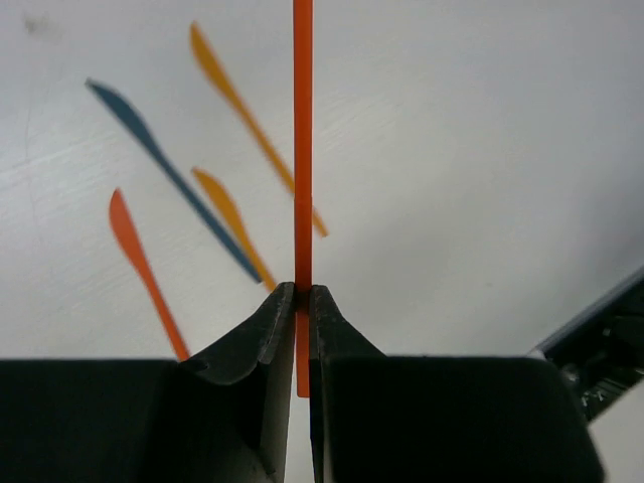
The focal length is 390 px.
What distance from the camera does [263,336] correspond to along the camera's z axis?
95 mm

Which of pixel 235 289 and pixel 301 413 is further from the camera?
pixel 301 413

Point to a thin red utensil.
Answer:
(303, 152)

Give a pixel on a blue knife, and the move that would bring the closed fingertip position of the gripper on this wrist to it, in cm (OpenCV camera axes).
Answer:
[170,171], offset (-10.3, -7.3, 14.0)

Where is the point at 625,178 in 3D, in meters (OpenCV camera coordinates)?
(0.340, -0.076, 0.430)

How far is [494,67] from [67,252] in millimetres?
393

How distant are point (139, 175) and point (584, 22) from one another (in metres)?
0.448

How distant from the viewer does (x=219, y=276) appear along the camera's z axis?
1.009 ft

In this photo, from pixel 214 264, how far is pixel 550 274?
1.122 feet

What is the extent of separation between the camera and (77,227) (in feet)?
0.903

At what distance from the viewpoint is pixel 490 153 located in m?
0.373

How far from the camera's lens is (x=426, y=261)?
362 mm

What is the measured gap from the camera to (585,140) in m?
0.407

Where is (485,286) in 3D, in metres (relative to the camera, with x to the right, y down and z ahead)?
(0.165, 0.038, 0.385)

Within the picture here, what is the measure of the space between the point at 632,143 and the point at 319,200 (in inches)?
14.48

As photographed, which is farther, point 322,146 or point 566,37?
point 566,37

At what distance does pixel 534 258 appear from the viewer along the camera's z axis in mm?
401

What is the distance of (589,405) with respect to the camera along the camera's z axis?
0.031 m

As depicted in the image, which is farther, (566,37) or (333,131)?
(566,37)

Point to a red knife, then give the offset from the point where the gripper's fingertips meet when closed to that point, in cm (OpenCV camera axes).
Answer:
[135,253], offset (-12.9, -1.3, 13.8)
